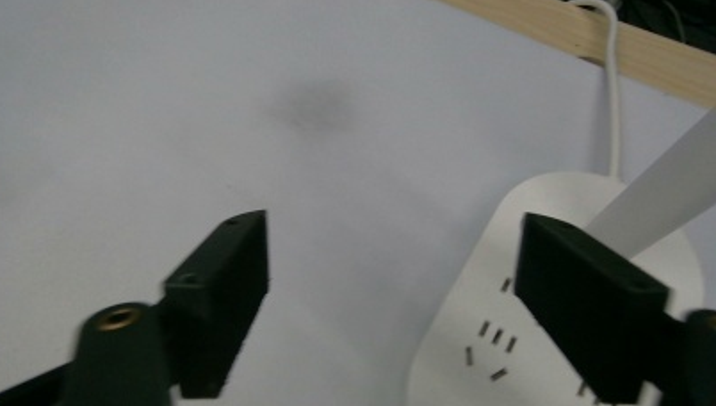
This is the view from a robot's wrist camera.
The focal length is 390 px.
### Report the depth value at the spot at pixel (349, 232).
Roughly 23.1 centimeters.

### the depth at the spot at pixel (515, 40)?
Depth: 31.3 centimeters.

### How far is the spot at pixel (301, 150) from the spot at pixel (173, 298)?
About 20.4 centimeters.

### Which object lies further away from the lens, the spot at pixel (510, 221) or the spot at pixel (301, 150)?
I think the spot at pixel (301, 150).

### From this vantage point, how far off is the spot at pixel (480, 394)?
Depth: 15.8 centimeters.

